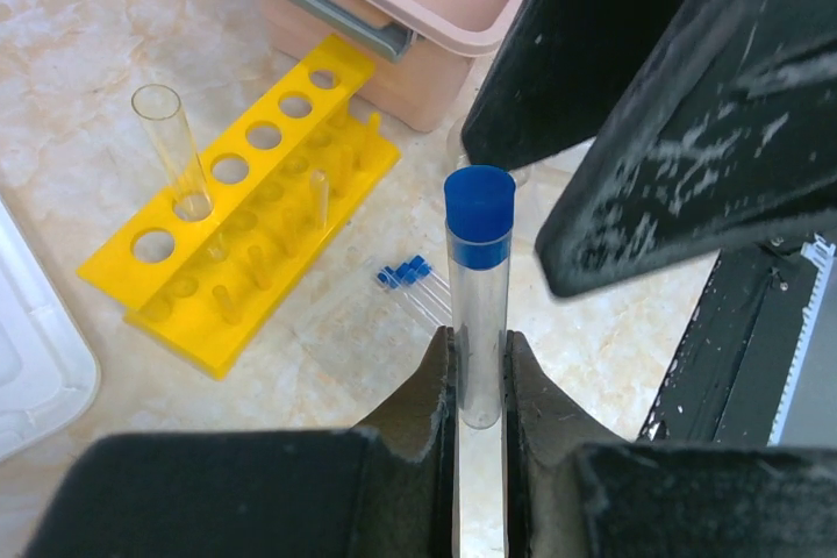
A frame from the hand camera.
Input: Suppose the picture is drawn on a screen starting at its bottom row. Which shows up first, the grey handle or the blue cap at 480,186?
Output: The blue cap.
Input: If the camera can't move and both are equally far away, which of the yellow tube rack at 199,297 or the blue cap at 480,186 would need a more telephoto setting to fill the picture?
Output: The blue cap.
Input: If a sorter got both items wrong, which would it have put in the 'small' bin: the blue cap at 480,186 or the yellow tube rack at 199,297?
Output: The yellow tube rack.
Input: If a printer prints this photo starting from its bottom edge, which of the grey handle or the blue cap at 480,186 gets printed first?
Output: The blue cap.
